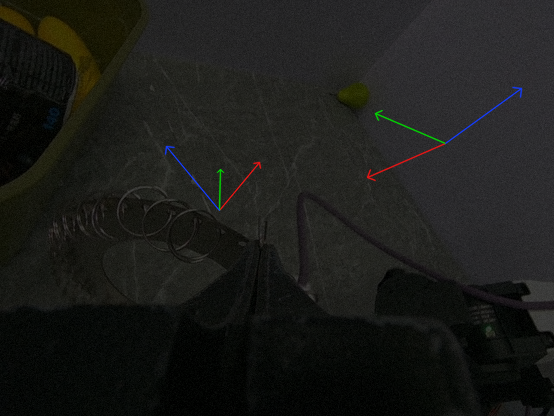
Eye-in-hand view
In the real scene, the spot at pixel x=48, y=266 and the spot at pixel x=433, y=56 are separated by 920 millimeters, point to point.
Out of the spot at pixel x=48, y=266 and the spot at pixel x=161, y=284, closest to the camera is the spot at pixel x=48, y=266.
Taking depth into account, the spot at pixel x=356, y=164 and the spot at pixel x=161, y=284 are 571 millimeters apart.
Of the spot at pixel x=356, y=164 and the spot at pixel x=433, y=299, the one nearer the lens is the spot at pixel x=433, y=299.
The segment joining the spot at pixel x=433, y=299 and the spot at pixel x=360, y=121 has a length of 833 millimeters.
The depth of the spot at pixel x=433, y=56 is 846 millimeters.
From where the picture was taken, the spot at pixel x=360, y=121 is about 1010 millimeters away.
